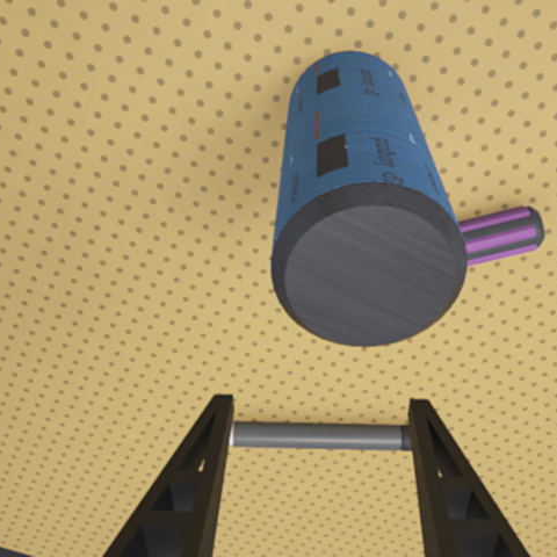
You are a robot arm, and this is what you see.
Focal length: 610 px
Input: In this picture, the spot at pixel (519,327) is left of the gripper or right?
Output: right
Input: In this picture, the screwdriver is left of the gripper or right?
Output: right
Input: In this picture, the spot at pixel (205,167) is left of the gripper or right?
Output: left
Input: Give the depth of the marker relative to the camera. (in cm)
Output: 37.4
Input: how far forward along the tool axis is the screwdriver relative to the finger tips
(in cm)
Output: 16.3
